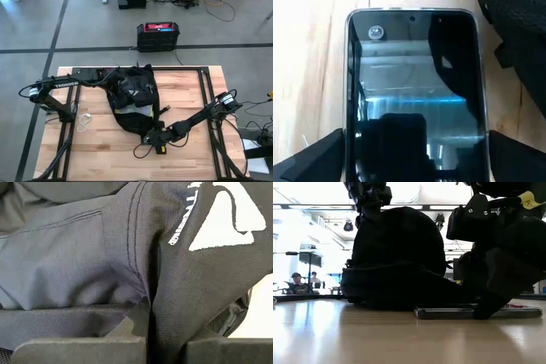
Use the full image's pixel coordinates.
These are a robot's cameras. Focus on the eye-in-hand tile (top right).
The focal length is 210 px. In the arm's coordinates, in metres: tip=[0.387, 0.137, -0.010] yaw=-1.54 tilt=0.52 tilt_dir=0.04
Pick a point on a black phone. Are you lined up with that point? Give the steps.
Black phone: pixel (416, 106)
Going straight down, the gripper lands at: (422, 142)
Gap right in the image ≈ -0.003 m
Gap up in the image ≈ 0.018 m
Image right, in the arm's axes = (cos(yaw), sin(yaw)) = (cos(-1.54), sin(-1.54)) = (0.031, -1.000)
Image up, in the arm's axes = (-sin(yaw), cos(yaw)) = (1.000, 0.031)
Move = gap right × image right + gap up × image up = -0.003 × (0.031, -1.000) + 0.018 × (1.000, 0.031) = (0.018, 0.004) m
New position = tip + move = (0.387, 0.137) + (0.018, 0.004) = (0.405, 0.141) m
Distance to move = √(0.018² + 0.004²) = 0.018 m
Lined up (within 0.02 m)? 0.018 < 0.02, so yes
